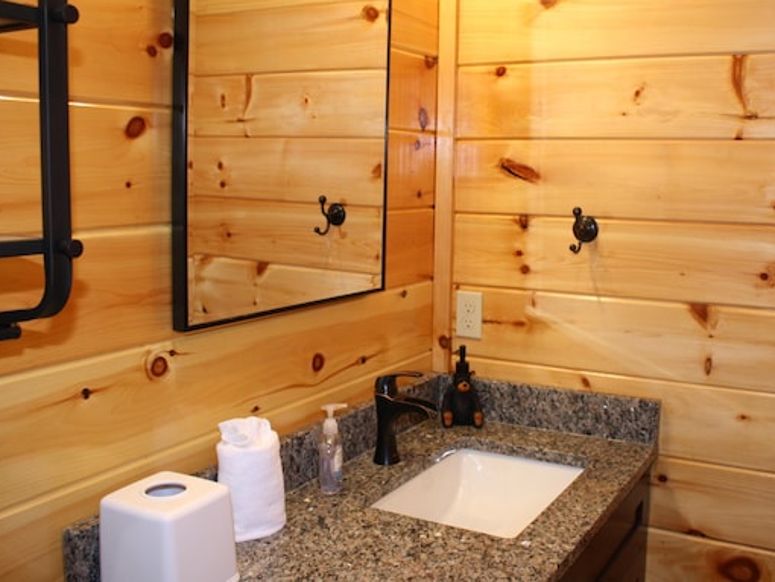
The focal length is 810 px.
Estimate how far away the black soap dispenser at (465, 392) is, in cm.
191.7
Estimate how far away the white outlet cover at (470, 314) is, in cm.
201.0
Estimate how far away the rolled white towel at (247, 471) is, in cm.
130.6
